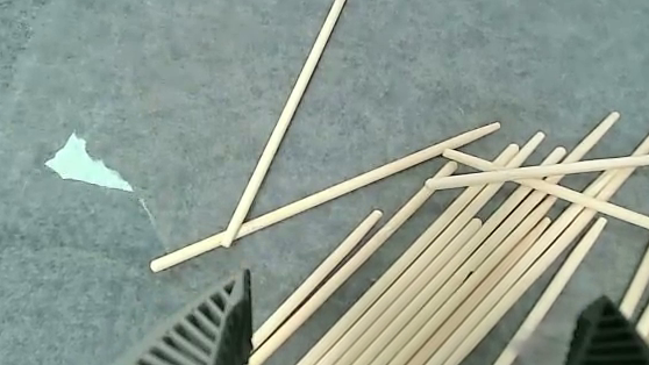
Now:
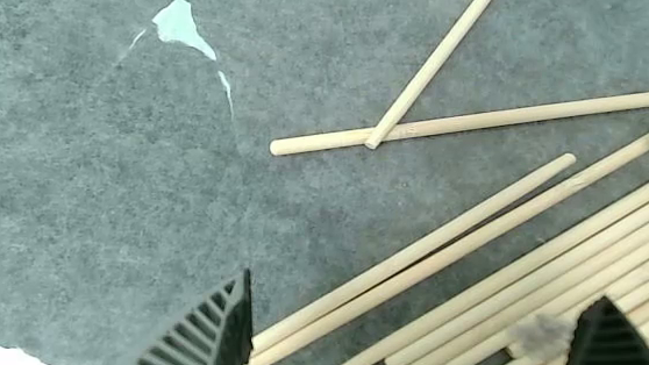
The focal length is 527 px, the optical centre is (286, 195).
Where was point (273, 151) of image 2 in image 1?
[154, 269]
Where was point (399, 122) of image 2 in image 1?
[245, 221]
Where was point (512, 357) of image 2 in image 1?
out of view
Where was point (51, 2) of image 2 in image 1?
out of view
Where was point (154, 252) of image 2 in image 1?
out of view
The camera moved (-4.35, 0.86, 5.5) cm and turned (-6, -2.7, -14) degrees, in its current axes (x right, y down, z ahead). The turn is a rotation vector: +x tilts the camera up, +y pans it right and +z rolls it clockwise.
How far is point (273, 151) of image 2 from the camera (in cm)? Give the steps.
In image 1: (154, 269)
Lens distortion: small
Corrected for the turn = (154, 269) rotated by (6, 2.7, 14) degrees = (174, 183)
Parallax in x = 174 − 273 = -99 px
Pixels from centre = 174 − 286 = -112 px
Depth = (focal length × move right − pixels from centre × move ahead) ÷ parallax = (527 × (-4.35) − (-112) × 5.5) ÷ (-99) = (-2292.45 − (-616)) ÷ (-99) = -1676.45 ÷ (-99) = 16.9 cm
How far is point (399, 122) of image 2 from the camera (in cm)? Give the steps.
In image 1: (245, 221)
Lens distortion: small
Corrected for the turn = (245, 221) rotated by (6, 2.7, 14) degrees = (271, 159)
Parallax in x = 271 − 399 = -128 px
Pixels from centre = 271 − 286 = -15 px
Depth = (focal length × move right − pixels from centre × move ahead) ÷ parallax = (527 × (-4.35) − (-15) × 5.5) ÷ (-128) = (-2292.45 − (-82.5)) ÷ (-128) = -2209.95 ÷ (-128) = 17.3 cm
